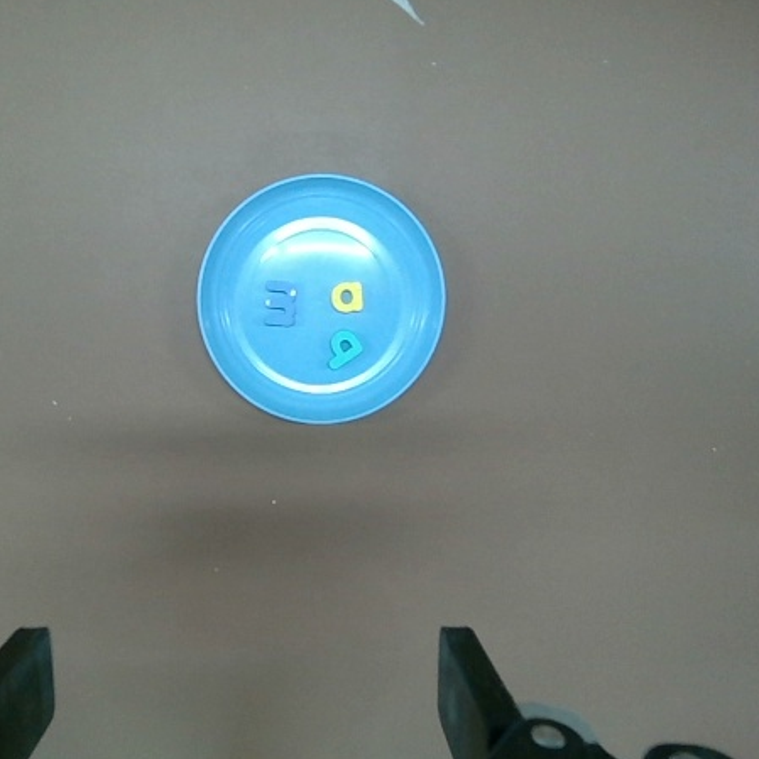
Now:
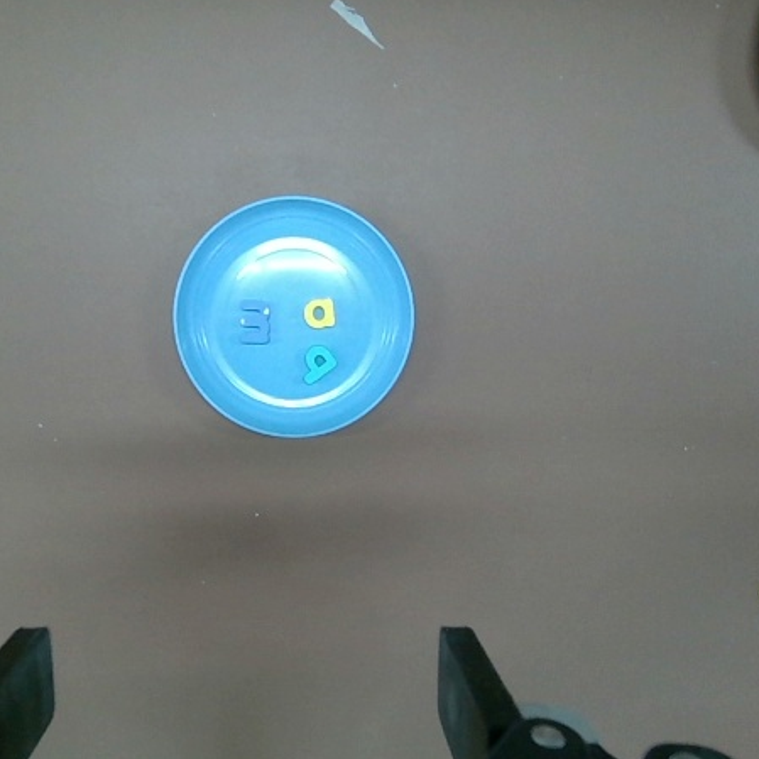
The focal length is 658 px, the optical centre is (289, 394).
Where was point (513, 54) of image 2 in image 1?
[556, 36]
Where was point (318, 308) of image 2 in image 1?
[346, 291]
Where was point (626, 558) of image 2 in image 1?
[648, 559]
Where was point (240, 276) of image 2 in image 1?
[267, 255]
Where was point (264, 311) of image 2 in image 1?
[290, 293]
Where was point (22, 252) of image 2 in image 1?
[42, 223]
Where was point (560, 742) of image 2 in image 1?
on the gripper
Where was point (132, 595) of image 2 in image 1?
[143, 581]
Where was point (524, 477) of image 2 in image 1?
[549, 473]
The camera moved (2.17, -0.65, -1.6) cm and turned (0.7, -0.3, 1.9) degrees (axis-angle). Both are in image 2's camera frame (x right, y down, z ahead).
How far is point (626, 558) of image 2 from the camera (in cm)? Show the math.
Same point in image 1: (648, 559)
Lens distortion: small
With the camera's turn undone = (648, 559) rotated by (-0.7, 0.3, -1.9) degrees = (659, 556)
Disparity in x = 659 - 626 = 33 px
Pixels from centre = 659 - 289 = 370 px
Depth = (focal length * move right - pixels from centre * move ahead) / disparity = (658 * 2.17 - 370 * (-1.6)) / 33 = (1427.86 - (-592)) / 33 = 2019.86 / 33 = 61.2 cm
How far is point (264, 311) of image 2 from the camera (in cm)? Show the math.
Same point in image 1: (290, 293)
Lens distortion: small
With the camera's turn undone = (290, 293) rotated by (-0.7, 0.3, -1.9) degrees = (290, 301)
Disparity in x = 290 - 264 = 26 px
Pixels from centre = 290 - 289 = 1 px
Depth = (focal length * move right - pixels from centre * move ahead) / disparity = (658 * 2.17 - 1 * (-1.6)) / 26 = (1427.86 - (-1.6)) / 26 = 1429.46 / 26 = 55.0 cm
